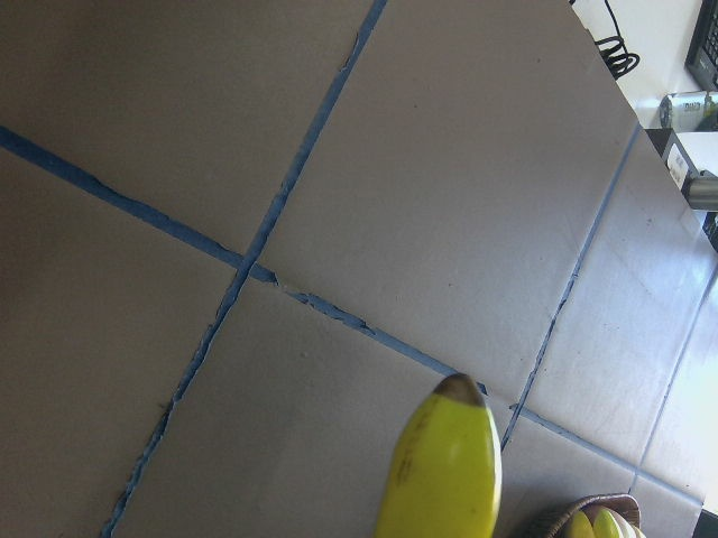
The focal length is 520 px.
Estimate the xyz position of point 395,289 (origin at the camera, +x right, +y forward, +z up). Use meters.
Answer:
(0.032, 0.462, -0.016)

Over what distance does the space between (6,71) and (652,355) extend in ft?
2.86

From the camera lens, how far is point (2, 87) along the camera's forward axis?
0.889 ft

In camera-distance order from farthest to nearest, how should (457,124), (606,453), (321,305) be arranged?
(606,453), (457,124), (321,305)

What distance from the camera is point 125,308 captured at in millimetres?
326

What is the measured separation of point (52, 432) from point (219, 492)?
0.13m

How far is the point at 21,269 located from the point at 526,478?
590 mm

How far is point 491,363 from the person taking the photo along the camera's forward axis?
56.5cm

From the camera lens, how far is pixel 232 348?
0.38 metres

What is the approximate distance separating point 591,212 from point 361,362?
0.37 meters

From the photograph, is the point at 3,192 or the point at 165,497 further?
the point at 165,497

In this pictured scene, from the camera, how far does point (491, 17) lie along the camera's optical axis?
47.8cm

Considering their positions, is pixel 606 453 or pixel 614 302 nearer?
pixel 614 302

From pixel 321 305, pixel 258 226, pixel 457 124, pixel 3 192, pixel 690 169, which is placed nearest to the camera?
pixel 3 192

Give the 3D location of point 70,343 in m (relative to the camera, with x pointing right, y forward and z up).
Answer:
(-0.172, 0.310, -0.043)

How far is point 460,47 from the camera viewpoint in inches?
18.18

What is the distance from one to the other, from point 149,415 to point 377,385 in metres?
0.20

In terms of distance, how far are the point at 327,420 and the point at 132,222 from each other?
0.23 m

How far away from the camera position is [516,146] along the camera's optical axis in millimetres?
530

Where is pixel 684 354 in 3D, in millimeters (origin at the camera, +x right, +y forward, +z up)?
(559, 895, -143)

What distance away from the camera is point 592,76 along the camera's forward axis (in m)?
0.59

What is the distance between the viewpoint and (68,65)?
287 mm
